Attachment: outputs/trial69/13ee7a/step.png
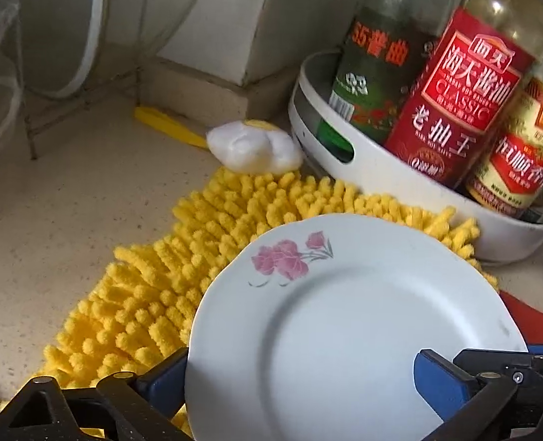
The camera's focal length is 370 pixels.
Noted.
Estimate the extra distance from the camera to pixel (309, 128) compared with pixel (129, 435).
22.5 cm
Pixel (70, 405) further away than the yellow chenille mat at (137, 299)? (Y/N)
N
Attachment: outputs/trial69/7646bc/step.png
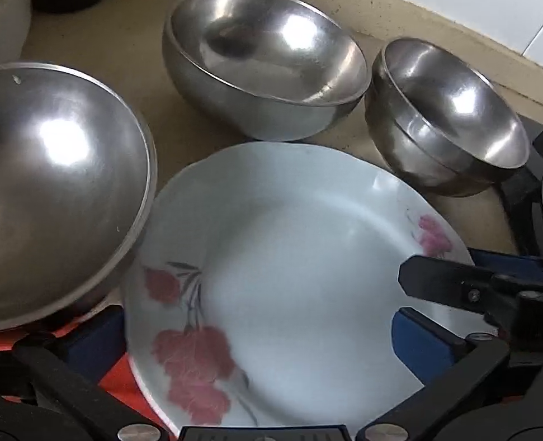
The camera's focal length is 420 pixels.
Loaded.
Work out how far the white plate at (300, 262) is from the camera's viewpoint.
18.8 cm
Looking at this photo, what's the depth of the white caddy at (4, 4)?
15.5 cm
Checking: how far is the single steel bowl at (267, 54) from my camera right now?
23.7 cm
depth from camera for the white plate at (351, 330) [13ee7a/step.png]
15.3 cm
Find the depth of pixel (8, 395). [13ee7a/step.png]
12.9 cm
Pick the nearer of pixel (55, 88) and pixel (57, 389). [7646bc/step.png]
Pixel (57, 389)
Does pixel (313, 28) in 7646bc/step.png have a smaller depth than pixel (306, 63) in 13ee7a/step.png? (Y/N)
Y
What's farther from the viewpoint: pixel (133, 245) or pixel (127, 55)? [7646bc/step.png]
Pixel (127, 55)
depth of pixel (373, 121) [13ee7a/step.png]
26.4 cm
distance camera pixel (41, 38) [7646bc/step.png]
23.1 cm
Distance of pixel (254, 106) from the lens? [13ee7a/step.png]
31.3 cm
